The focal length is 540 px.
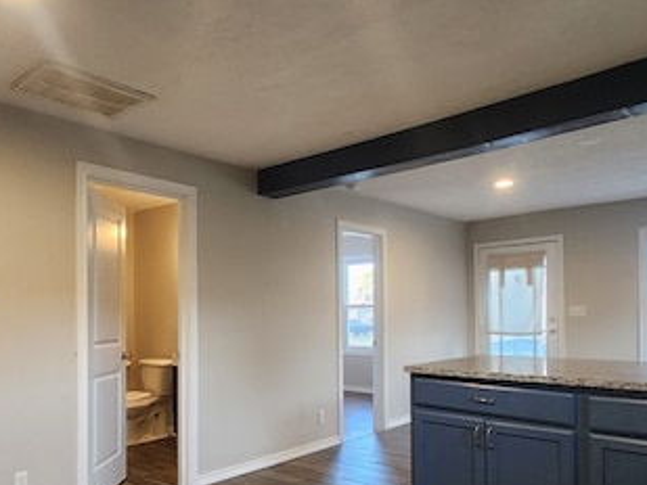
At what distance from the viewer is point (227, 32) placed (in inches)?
91.6

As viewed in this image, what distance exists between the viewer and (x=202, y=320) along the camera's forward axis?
12.6 feet

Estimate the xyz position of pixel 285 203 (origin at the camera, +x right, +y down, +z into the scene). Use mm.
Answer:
(-343, -288, 4657)

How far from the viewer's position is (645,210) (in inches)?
240

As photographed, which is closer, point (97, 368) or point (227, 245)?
point (97, 368)

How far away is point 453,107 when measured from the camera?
128 inches

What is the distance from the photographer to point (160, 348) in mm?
5618

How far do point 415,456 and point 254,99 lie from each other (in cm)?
208

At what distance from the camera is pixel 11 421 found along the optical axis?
2.72 m

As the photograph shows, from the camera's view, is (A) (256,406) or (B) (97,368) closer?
(B) (97,368)

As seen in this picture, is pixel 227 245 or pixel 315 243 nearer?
pixel 227 245

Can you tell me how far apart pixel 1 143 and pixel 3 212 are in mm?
372

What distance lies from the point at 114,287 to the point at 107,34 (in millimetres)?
1997

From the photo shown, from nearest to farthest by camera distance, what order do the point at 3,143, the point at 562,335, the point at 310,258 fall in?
the point at 3,143 < the point at 310,258 < the point at 562,335

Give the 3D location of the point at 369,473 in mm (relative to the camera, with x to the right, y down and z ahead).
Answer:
(344, 1809, 4034)

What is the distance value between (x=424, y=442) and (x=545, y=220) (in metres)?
4.69

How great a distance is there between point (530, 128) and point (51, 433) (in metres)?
3.13

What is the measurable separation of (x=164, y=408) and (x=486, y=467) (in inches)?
154

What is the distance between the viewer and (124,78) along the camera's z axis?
8.78 feet

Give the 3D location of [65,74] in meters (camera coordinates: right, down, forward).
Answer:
(-1.22, -0.77, 2.58)

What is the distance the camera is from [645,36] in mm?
2539

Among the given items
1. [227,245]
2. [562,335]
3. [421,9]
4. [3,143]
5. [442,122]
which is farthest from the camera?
[562,335]

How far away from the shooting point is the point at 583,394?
2.35 meters
